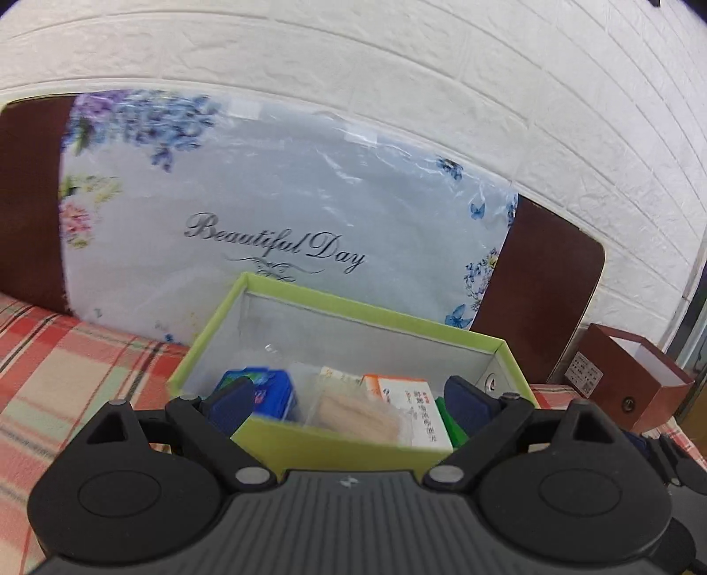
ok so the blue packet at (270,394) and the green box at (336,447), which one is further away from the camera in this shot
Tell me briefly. The farther one is the blue packet.
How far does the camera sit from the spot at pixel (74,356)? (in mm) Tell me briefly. It's roughly 243 mm from the lens.
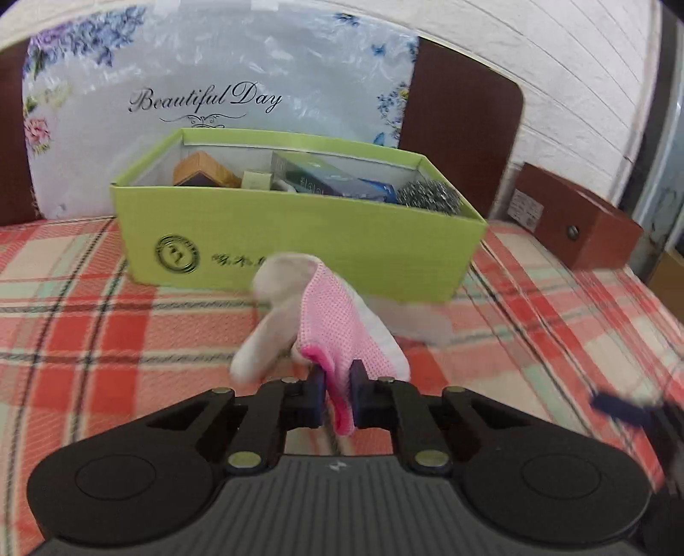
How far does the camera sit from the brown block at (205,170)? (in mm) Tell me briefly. It's roughly 230 mm from the lens.
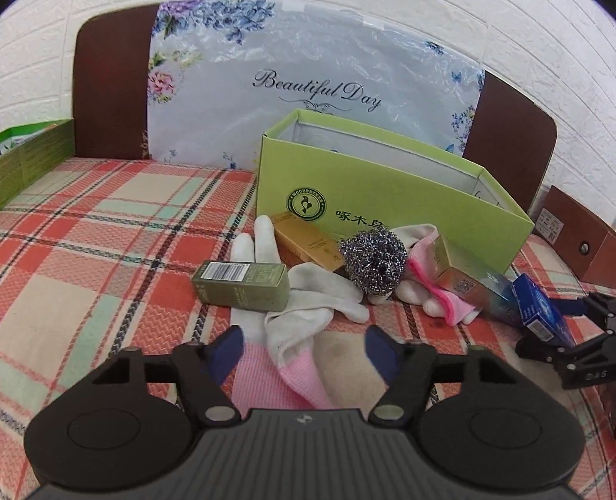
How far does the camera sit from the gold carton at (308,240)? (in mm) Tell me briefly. It's roughly 229 mm from the lens.
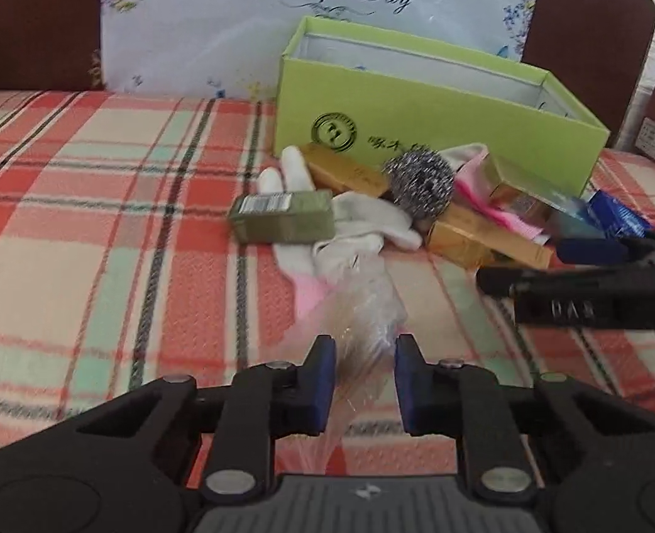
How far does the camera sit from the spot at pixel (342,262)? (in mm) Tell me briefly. It's roughly 265 mm from the lens.
